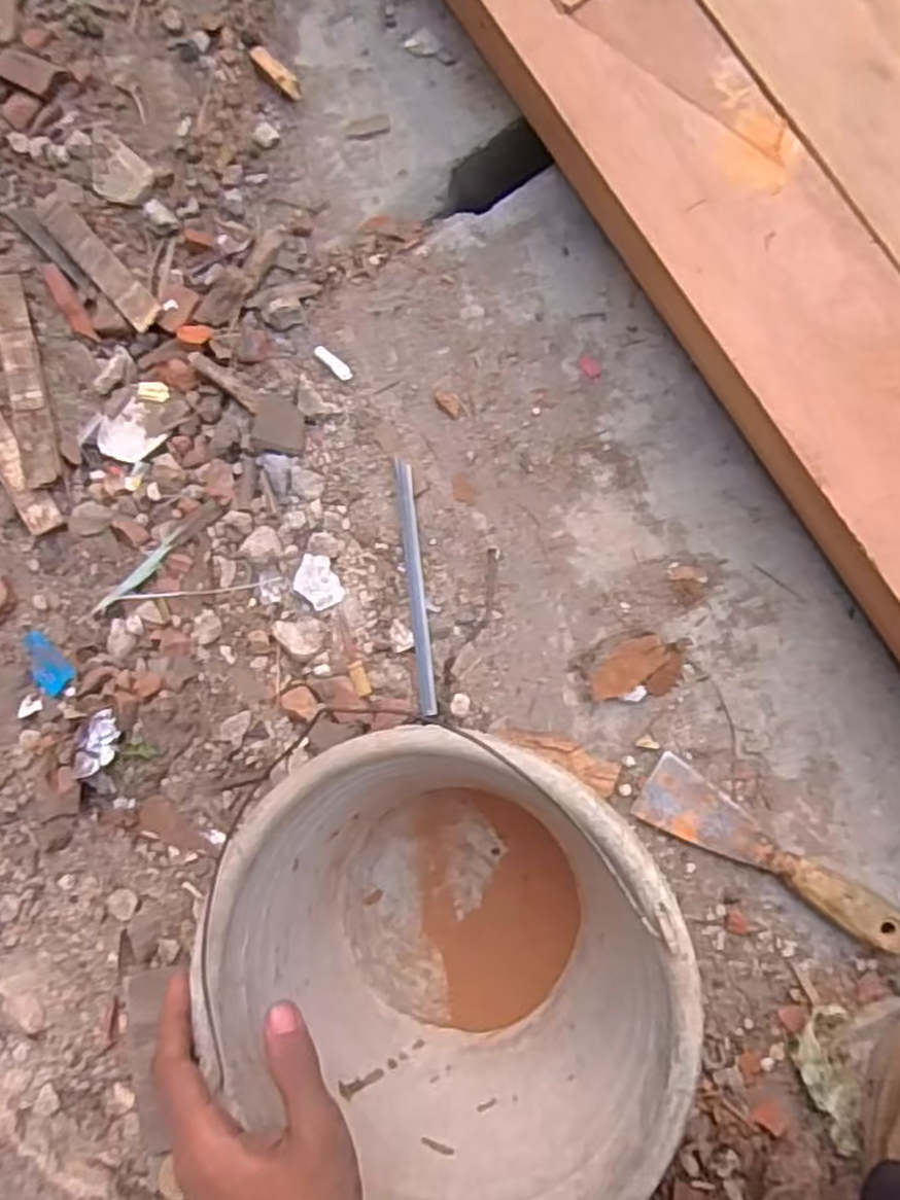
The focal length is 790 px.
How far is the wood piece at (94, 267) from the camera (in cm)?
61.1
